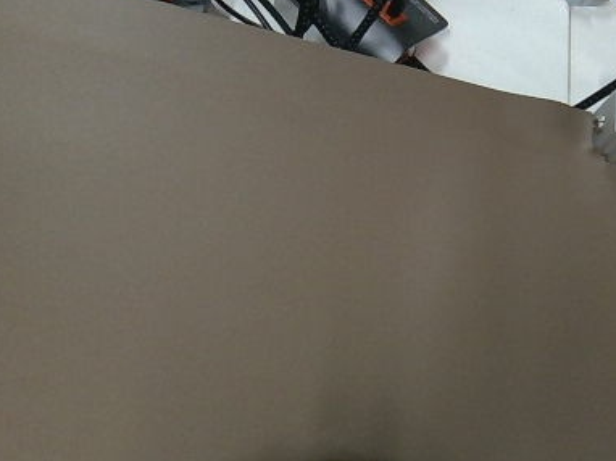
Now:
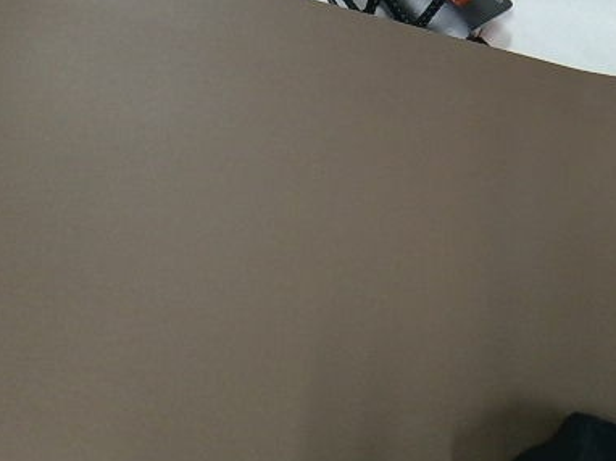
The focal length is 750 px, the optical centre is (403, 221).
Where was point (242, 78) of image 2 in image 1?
[165, 100]
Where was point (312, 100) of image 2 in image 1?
[234, 122]
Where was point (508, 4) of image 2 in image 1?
[444, 23]
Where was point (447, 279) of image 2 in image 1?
[361, 296]
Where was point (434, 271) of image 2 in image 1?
[349, 288]
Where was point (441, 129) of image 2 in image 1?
[361, 150]
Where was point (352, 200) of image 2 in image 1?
[270, 220]
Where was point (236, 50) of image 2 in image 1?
[160, 73]
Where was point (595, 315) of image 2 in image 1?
[506, 330]
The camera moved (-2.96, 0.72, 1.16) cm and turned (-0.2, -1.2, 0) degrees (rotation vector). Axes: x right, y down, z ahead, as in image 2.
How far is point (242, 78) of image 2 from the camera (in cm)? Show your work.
Match in image 1: (165, 100)
Lens distortion: small
Without the rotation = (165, 100) rotated by (0.2, 1.2, 0) degrees = (182, 98)
Shift in x = 182 - 242 = -60 px
Pixels from centre = 182 - 403 = -221 px
Depth = (focal length × move right - pixels from centre × move ahead) / shift = (750 × (-2.96) - (-221) × 1.16) / (-60) = (-2220 - (-256.36)) / (-60) = -1963.64 / (-60) = 32.7 cm
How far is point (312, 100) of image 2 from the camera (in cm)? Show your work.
Match in image 1: (234, 122)
Lens distortion: small
Without the rotation = (234, 122) rotated by (0.2, 1.2, 0) degrees = (250, 120)
Shift in x = 250 - 312 = -62 px
Pixels from centre = 250 - 403 = -153 px
Depth = (focal length × move right - pixels from centre × move ahead) / shift = (750 × (-2.96) - (-153) × 1.16) / (-62) = (-2220 - (-177.48)) / (-62) = -2042.52 / (-62) = 32.9 cm
